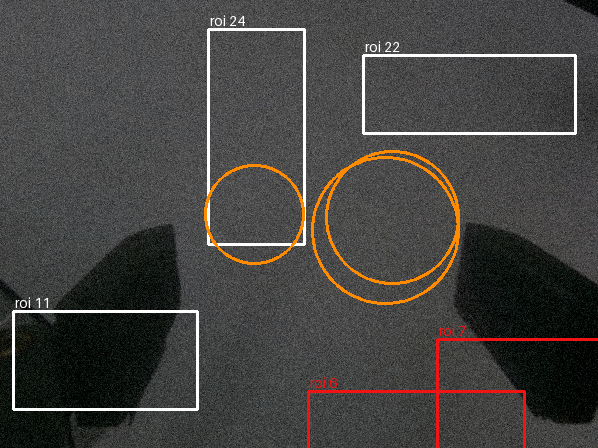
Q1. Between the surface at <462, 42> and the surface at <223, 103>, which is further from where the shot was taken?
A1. surface at <462, 42>

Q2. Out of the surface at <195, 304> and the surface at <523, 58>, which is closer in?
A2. surface at <195, 304>

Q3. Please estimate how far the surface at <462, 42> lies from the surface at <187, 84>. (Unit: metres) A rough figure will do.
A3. 0.25

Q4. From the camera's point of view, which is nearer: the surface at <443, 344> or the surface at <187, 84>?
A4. surface at <443, 344>

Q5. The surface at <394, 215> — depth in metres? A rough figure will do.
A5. 0.23

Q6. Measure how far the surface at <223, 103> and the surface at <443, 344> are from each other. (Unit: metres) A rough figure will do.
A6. 0.18

